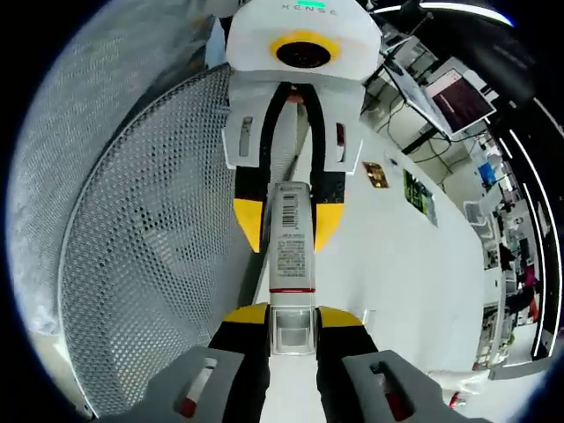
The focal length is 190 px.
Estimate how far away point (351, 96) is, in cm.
9.5
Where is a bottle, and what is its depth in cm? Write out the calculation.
Pixel: (293, 251)
Opposite edges: (269, 268), (314, 267)
Span in the image = √((314 - 269)² + (268 - 267)²) = 45 px
Actual span ≈ 2.7 cm
Distance = focal length × actual span / span in the image = 190 × 2.7 / 45 = 11.4 cm
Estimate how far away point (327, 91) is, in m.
0.094
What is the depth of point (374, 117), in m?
1.680
